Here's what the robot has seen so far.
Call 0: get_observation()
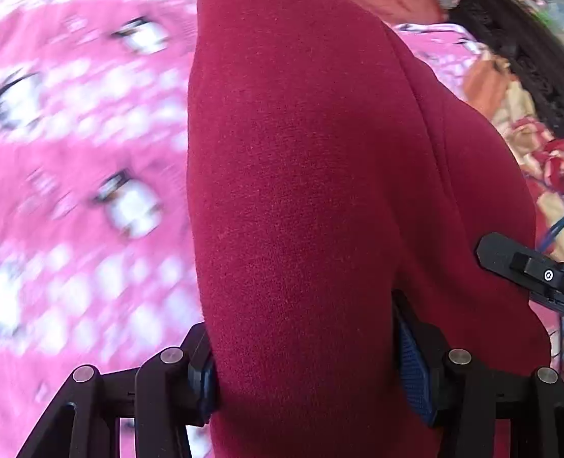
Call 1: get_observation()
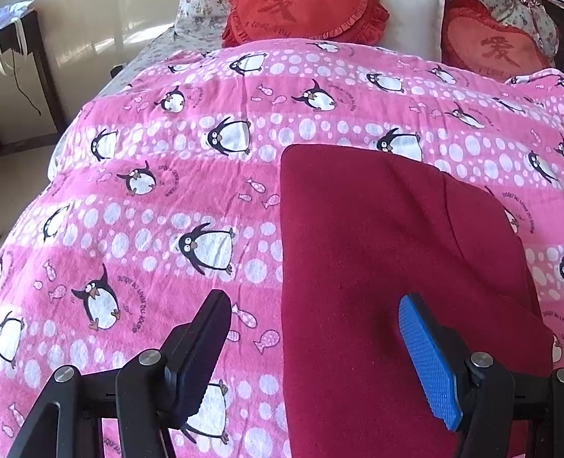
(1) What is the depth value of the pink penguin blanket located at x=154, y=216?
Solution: 11.3 in or so.
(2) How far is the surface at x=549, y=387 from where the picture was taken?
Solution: I'd say 2.1 in.
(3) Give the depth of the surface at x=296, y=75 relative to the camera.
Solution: About 14.6 in from the camera.
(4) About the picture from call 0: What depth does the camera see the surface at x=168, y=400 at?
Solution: The depth is 2.5 in.
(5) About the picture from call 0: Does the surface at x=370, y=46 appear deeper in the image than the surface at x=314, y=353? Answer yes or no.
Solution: yes
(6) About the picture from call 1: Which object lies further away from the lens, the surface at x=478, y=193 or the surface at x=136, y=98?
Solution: The surface at x=136, y=98 is the farther one.
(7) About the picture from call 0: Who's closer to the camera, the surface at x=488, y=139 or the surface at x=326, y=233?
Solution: Pretty sure it's the surface at x=326, y=233.
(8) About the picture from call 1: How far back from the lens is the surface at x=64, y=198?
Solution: It's about 12.5 in away.
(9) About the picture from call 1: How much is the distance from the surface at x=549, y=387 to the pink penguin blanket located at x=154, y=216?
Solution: About 12.2 in apart.
